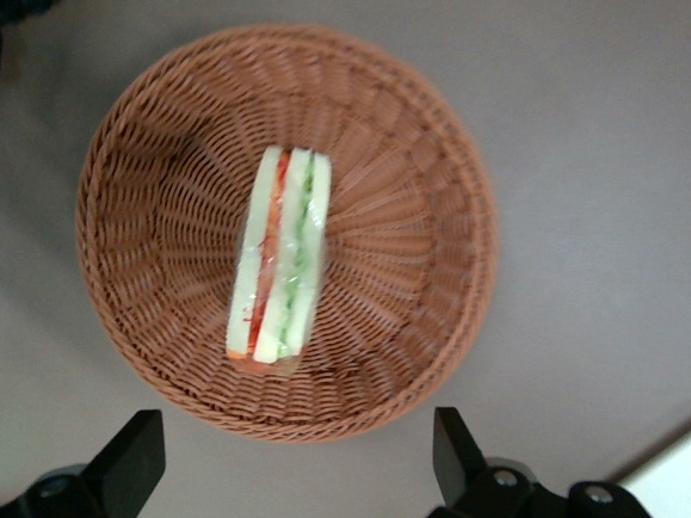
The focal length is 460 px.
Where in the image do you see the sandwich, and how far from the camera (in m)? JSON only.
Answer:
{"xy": [281, 254], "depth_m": 0.286}

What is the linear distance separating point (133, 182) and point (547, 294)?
0.326m

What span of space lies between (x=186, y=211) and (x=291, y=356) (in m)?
0.164

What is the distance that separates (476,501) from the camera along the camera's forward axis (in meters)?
0.096

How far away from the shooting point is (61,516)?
0.311 ft

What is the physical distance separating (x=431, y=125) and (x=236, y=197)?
155mm

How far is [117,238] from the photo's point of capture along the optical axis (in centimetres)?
34.3

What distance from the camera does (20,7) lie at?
0.338m

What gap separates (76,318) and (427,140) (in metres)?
0.333

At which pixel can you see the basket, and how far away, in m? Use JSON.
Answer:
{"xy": [408, 210], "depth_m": 0.344}

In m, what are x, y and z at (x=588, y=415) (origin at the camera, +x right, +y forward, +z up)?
(0.207, 0.384, -0.133)

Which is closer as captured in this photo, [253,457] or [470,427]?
[470,427]

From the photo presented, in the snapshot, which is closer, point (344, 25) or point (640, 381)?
point (344, 25)

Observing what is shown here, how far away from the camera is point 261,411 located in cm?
36.2

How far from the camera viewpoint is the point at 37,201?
1.262 feet

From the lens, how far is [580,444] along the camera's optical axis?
39.1 centimetres

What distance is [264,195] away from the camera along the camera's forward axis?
0.304 metres

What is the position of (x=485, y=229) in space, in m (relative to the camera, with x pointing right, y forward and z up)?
(0.091, 0.298, 0.019)

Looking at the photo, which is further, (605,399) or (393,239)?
(605,399)
